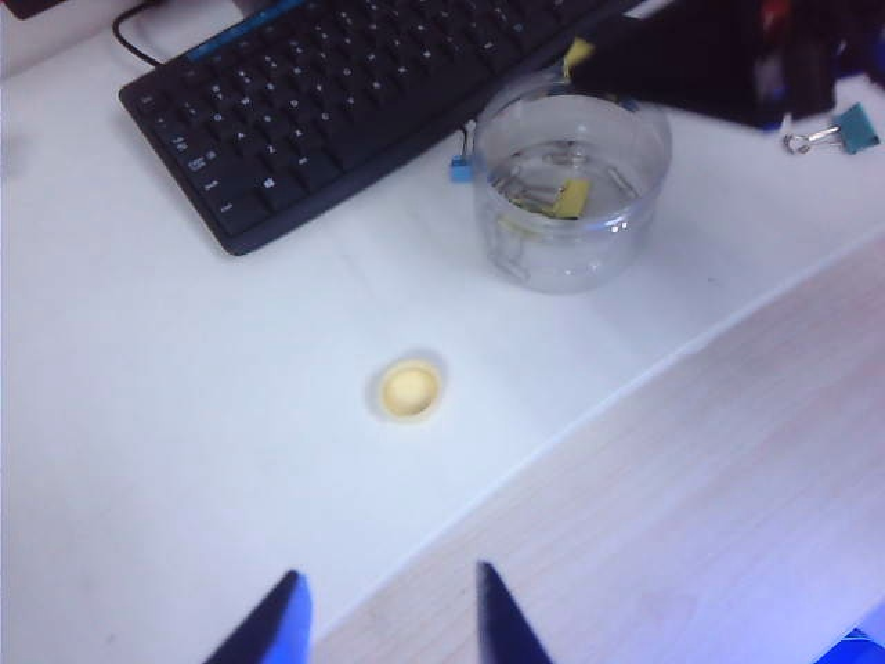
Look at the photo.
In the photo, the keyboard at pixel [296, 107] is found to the left of the gripper.
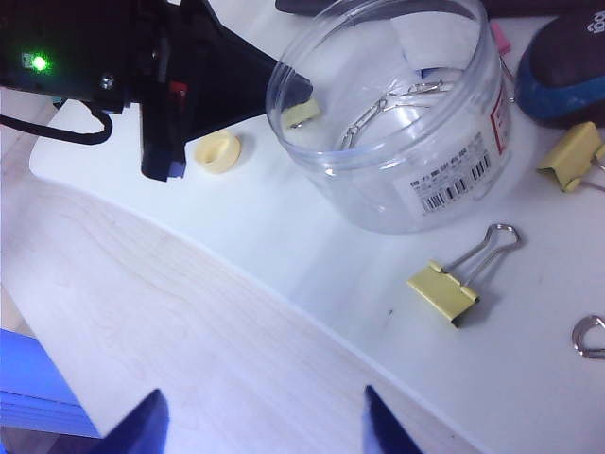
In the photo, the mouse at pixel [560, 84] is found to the right of the gripper.
